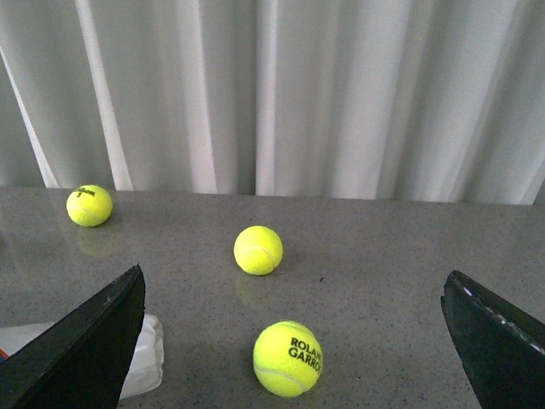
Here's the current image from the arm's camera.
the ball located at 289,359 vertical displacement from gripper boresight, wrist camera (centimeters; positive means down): 22.4
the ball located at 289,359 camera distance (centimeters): 32.9
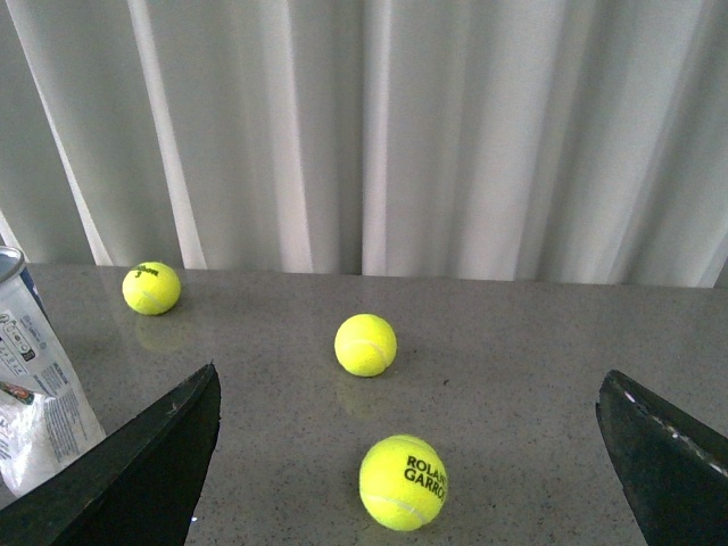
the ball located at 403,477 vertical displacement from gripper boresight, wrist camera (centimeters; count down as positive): 22.3
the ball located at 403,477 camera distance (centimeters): 33.2
